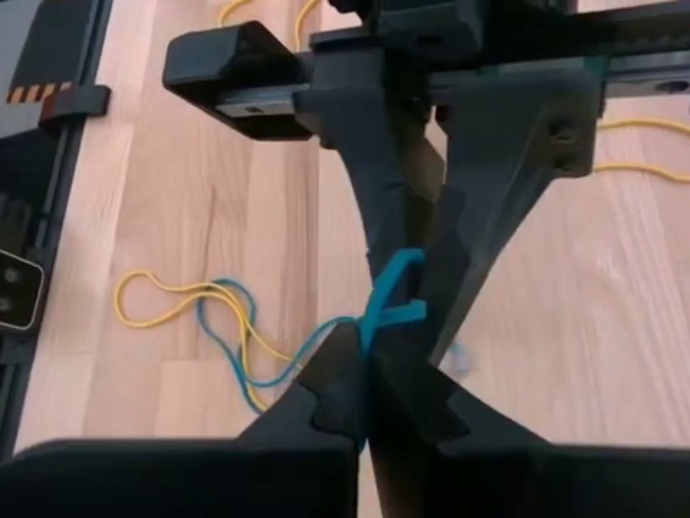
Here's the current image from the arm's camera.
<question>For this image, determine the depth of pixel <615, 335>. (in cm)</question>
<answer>24cm.</answer>
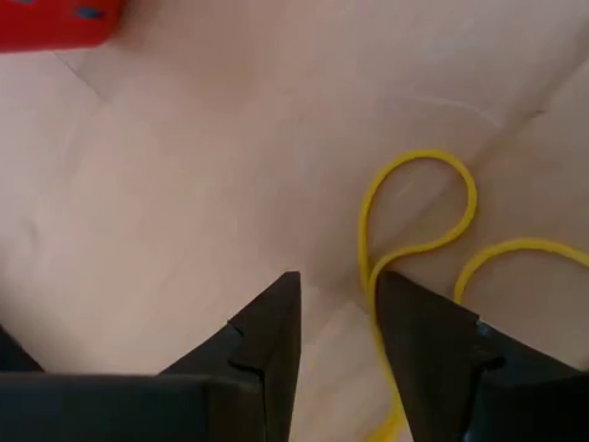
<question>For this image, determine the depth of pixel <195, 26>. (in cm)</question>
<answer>11cm.</answer>
